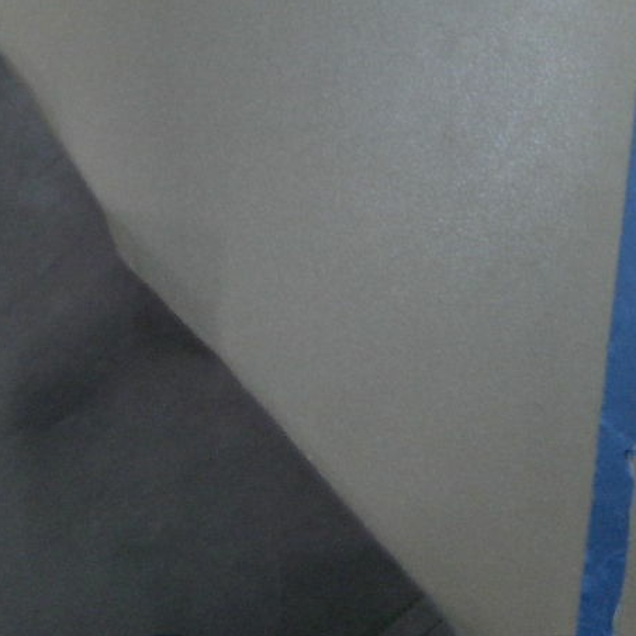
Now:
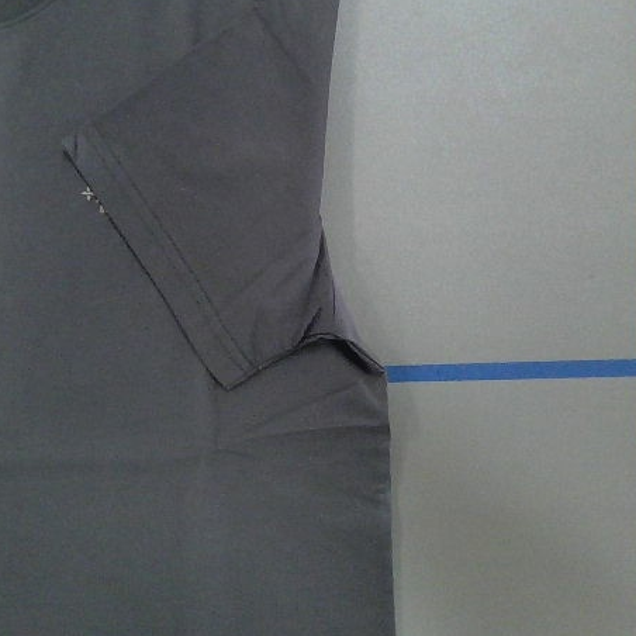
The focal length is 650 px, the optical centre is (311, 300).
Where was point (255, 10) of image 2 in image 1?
out of view
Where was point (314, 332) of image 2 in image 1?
out of view
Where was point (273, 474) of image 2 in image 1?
out of view
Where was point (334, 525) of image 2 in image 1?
out of view
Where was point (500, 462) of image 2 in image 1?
out of view
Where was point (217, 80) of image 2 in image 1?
out of view
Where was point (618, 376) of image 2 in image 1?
out of view
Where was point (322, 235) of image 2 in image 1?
out of view
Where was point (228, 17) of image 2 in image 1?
out of view
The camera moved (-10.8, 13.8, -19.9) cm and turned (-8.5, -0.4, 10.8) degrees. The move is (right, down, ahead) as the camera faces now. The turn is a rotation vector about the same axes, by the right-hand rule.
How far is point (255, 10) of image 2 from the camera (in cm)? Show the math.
Same point in image 1: out of view, so can't triangulate
Estimated depth ≈ 37.1 cm
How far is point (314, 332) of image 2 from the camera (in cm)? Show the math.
Same point in image 1: out of view, so can't triangulate
Estimated depth ≈ 36.4 cm
